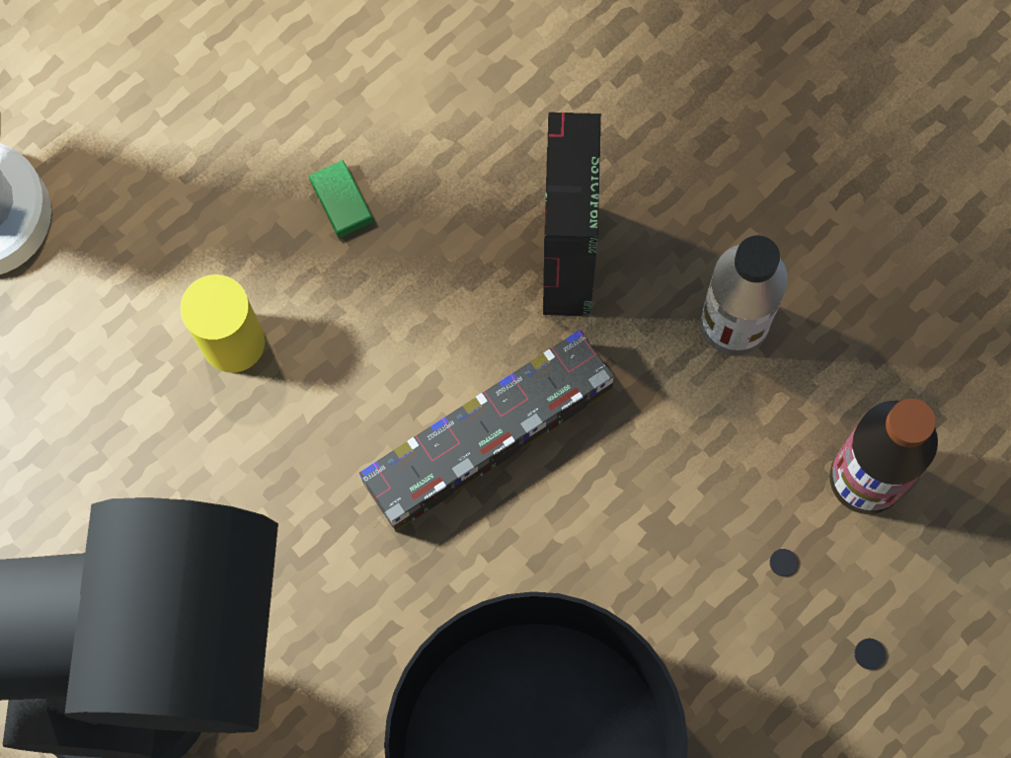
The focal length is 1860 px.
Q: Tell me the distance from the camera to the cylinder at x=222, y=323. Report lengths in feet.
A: Around 4.4ft.
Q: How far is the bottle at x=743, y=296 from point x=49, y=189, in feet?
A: Best guess: 1.8ft.
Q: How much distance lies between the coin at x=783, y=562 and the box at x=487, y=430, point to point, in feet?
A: ~0.8ft
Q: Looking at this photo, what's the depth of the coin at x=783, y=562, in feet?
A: The coin at x=783, y=562 sits about 4.5ft away.
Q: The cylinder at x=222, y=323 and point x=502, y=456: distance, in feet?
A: About 0.7ft.
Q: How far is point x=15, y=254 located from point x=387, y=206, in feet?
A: About 0.9ft, straight-line.
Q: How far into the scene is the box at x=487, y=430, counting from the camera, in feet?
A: I'd say 4.5ft.
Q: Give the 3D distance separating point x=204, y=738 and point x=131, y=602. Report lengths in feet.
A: approx 1.5ft
